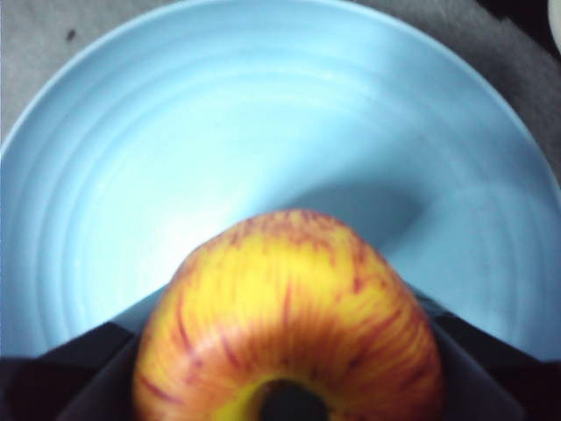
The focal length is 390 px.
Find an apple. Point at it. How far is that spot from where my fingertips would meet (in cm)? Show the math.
Where the fingertips would meet: pixel (287, 285), depth ≈ 13.4 cm
Apple: pixel (290, 308), depth ≈ 7.2 cm
Forward = object depth - fingertip depth = 7.2 - 13.4 = -6.2 cm
Right of the fingertips ≈ 0.1 cm
Down from the fingertips ≈ -0.8 cm
Distance = √(forward² + right² + down²) = √((-6.2)² + 0.1² + (-0.8)²) = 6.3 cm
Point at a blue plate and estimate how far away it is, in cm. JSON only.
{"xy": [176, 132], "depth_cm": 14.7}
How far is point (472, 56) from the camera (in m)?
0.139
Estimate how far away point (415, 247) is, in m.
0.141
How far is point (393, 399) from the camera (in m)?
0.075
